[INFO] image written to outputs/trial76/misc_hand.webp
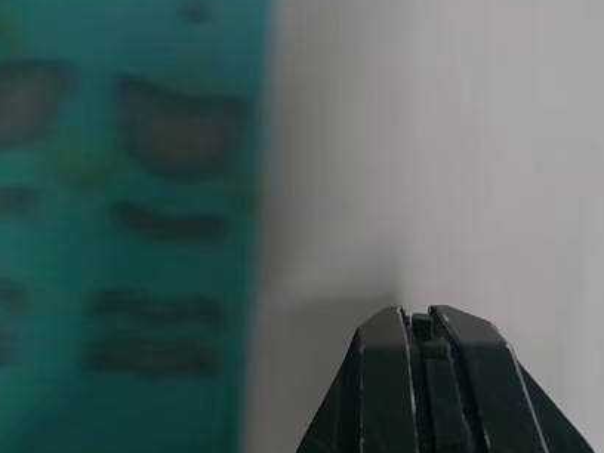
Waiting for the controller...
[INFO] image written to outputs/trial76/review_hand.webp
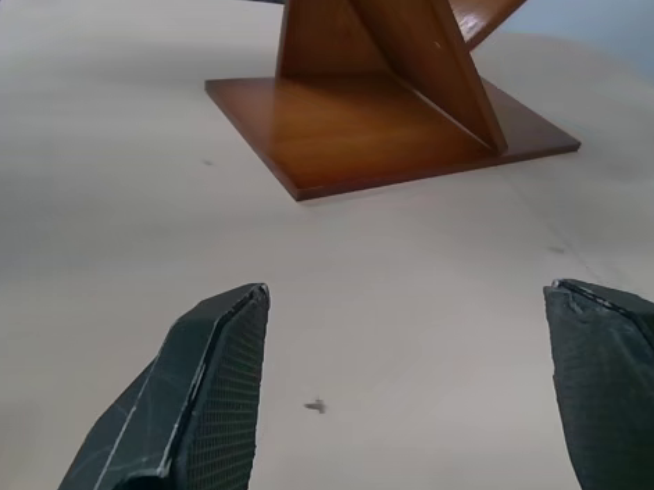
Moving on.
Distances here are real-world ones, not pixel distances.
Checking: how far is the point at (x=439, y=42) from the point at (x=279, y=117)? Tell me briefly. 134mm or so.
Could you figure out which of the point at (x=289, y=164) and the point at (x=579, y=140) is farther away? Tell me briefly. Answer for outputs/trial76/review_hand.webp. The point at (x=579, y=140) is further away.
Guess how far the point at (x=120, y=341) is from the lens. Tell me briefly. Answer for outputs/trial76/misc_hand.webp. Depth: 89mm.
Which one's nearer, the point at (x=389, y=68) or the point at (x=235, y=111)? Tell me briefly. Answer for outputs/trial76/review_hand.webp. The point at (x=235, y=111) is closest.
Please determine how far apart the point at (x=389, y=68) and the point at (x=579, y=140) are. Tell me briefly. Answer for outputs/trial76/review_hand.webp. About 194mm, straight-line.
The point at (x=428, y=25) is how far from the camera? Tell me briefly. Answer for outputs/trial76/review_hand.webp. The point at (x=428, y=25) sits about 360mm away.
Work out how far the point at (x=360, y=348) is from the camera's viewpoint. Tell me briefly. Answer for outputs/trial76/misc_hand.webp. It's about 73mm away.
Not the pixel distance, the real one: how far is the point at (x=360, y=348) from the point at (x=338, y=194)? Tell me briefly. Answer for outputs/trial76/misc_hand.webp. That's roughly 41mm.
